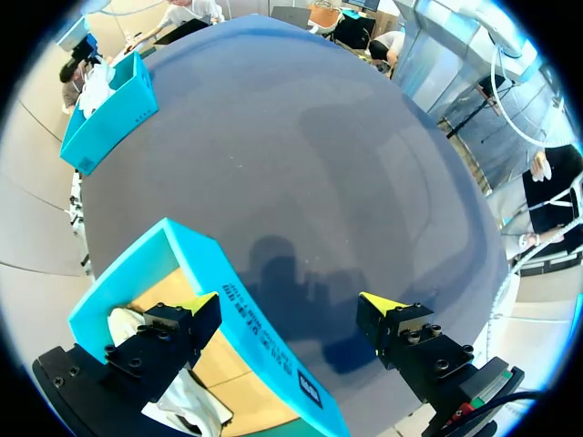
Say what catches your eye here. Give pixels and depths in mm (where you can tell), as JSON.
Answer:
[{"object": "wall", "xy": [265, 331], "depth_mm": 220}, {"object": "shoe", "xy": [188, 405]}]

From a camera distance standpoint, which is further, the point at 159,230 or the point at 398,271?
the point at 398,271

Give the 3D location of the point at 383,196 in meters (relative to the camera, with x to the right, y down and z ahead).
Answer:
(0.174, -0.050, 0.324)

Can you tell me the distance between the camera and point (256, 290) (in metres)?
0.279

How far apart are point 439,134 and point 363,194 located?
35.9 cm

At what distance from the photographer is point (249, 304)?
242 millimetres

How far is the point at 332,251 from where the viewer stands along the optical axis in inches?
11.74

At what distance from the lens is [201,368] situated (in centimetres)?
23.6

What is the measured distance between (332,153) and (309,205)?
0.116 m

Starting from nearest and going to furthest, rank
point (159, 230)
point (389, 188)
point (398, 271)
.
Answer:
1. point (159, 230)
2. point (398, 271)
3. point (389, 188)

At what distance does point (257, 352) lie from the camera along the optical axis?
151 millimetres

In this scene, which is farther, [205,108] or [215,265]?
[205,108]

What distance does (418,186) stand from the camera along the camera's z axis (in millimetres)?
335

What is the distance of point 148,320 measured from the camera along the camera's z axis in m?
0.061

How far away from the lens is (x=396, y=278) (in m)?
0.291

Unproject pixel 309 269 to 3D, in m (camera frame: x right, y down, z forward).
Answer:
(0.030, 0.071, 0.290)

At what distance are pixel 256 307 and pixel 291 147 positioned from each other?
0.281 metres

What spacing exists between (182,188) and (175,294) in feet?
0.620
